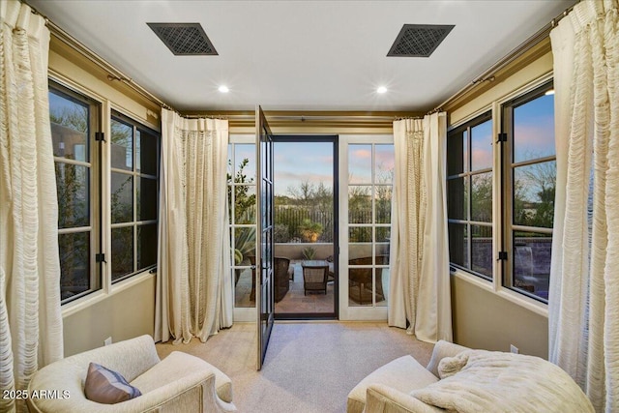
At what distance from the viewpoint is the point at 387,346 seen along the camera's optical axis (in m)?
2.55

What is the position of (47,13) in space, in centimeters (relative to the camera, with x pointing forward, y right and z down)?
(149, -154, -114)

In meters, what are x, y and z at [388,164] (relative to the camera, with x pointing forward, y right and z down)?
(3.08, 0.96, -0.51)

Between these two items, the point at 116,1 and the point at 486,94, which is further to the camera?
the point at 486,94

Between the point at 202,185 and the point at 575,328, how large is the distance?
3032mm

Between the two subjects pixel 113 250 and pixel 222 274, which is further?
pixel 222 274

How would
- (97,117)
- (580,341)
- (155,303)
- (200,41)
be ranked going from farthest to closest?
(155,303) > (97,117) > (200,41) > (580,341)

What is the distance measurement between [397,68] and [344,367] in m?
2.59

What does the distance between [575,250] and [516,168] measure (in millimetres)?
915

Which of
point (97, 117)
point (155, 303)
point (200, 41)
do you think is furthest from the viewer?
point (155, 303)

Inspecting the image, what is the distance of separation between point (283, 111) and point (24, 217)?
233 centimetres

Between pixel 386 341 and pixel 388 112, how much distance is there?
256cm

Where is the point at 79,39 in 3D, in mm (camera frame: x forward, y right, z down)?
(1722, -1566, -1141)

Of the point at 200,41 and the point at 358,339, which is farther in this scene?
the point at 358,339

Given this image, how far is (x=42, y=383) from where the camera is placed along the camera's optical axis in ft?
3.61

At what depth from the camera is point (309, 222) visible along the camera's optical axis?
3.44 m

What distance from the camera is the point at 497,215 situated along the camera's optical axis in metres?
2.06

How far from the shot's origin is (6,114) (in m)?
1.24

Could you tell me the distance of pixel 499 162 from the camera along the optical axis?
2.06m

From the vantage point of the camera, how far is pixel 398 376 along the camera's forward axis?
1547 millimetres

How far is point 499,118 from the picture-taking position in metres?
2.07

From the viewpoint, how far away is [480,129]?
2375 mm

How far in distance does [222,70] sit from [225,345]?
8.54 ft
